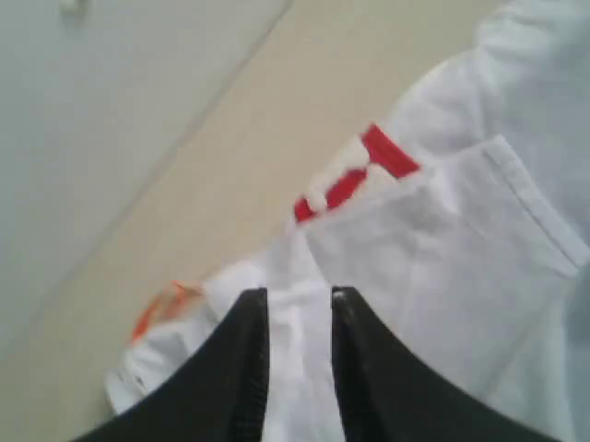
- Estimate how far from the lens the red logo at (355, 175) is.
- roughly 0.235 meters
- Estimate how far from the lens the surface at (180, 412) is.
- roughly 0.065 meters
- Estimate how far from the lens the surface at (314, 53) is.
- roughly 0.306 meters
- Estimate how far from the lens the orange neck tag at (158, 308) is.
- roughly 0.335 meters
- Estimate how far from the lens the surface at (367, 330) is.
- roughly 0.092 meters
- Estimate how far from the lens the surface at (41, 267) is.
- roughly 0.376 meters
